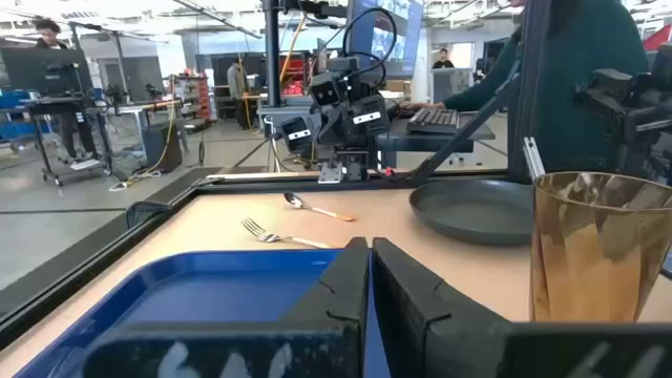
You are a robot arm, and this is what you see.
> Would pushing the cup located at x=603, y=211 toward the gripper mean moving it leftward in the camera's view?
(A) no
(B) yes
B
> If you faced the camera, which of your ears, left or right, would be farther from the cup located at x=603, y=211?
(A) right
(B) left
A
